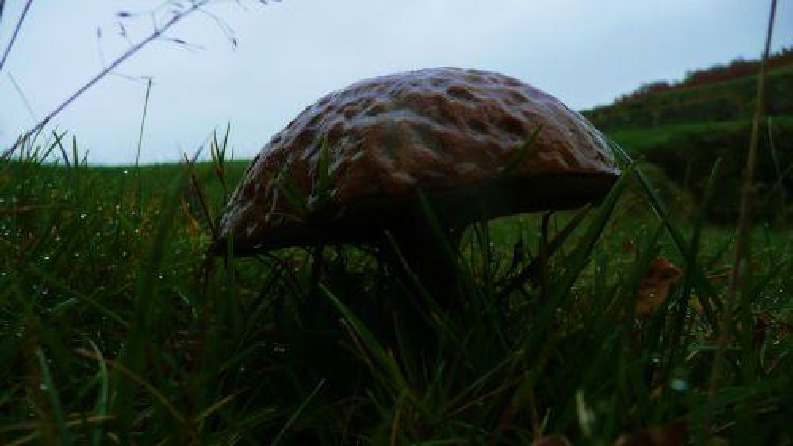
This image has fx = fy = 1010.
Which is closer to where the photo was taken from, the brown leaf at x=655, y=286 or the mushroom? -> the mushroom
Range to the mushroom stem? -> 34 centimeters
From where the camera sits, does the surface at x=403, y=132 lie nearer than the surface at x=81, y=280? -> yep
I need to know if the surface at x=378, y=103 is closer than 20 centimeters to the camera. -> nope
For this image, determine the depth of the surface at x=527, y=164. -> 29 centimeters
